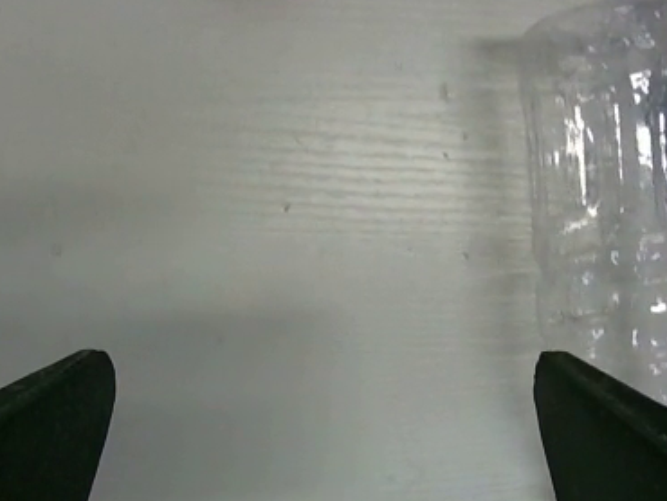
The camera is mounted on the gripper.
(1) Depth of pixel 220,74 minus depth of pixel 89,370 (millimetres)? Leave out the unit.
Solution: 126
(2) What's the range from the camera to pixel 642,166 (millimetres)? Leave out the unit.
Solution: 271
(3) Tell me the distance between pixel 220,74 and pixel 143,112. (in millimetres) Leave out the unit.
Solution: 32
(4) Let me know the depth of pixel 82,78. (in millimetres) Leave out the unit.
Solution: 256
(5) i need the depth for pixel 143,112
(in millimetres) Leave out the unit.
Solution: 260
